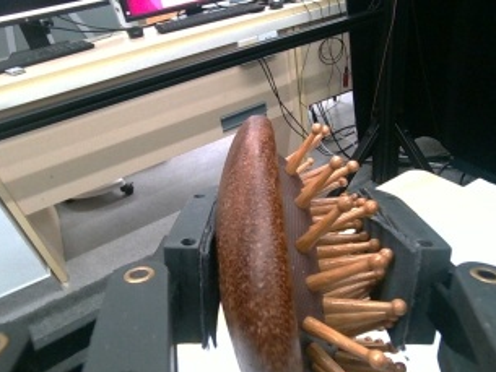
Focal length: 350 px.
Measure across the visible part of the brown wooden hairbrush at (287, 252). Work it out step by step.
True size ≈ 4.1 cm
Edges: (218, 254), (391, 251)
Apparent size = √((391 - 218)² + (254 - 251)²) = 173 px
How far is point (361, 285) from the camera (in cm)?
8.7
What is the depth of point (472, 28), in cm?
115.8
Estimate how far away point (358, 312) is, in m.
0.082
